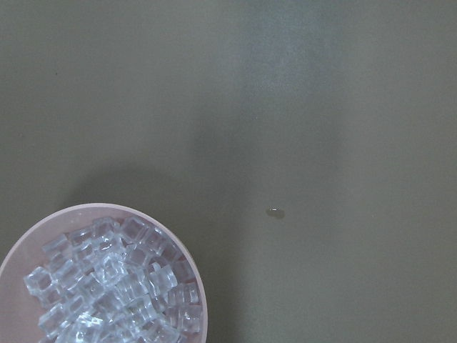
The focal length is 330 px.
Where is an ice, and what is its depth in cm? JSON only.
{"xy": [59, 246], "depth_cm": 34.2}
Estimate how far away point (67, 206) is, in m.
0.406
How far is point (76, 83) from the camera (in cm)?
41.9
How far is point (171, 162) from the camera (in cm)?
40.2
